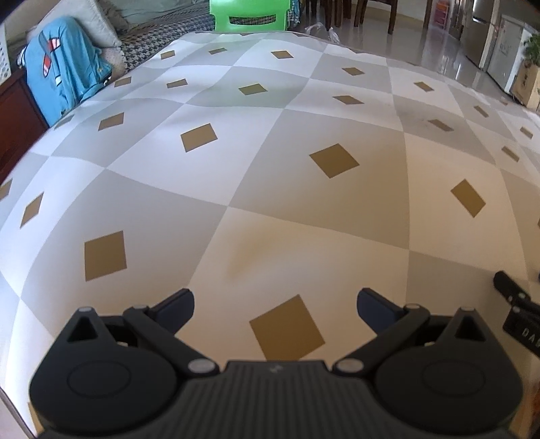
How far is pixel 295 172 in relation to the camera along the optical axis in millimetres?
256

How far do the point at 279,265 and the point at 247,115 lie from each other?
228 millimetres

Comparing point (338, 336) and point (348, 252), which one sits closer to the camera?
point (338, 336)

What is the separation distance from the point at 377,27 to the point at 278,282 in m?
3.018

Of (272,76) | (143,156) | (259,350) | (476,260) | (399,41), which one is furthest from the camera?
(399,41)

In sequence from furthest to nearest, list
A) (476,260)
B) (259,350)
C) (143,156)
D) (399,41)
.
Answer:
(399,41) → (143,156) → (476,260) → (259,350)

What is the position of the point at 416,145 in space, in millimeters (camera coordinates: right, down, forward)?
(185, -115, 279)

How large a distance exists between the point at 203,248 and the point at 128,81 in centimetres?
52.6

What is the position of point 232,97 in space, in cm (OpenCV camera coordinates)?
(-7.5, -23.3, 38.3)

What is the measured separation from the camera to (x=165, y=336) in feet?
0.236

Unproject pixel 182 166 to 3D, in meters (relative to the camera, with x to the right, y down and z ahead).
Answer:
(-0.106, -0.075, 0.266)

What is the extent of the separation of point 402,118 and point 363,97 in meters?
0.095

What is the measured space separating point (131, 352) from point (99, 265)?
0.170 metres

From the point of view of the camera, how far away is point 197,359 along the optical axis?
62 millimetres

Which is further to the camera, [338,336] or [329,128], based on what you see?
[329,128]

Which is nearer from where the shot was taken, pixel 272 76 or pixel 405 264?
pixel 405 264

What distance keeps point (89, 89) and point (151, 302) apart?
0.557m

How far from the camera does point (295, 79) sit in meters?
0.434

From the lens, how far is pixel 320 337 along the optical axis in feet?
0.550

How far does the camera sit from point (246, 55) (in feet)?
1.579

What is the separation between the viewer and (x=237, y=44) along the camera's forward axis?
0.532 m

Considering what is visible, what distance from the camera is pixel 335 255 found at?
0.666 feet

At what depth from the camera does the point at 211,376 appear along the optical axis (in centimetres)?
5.7
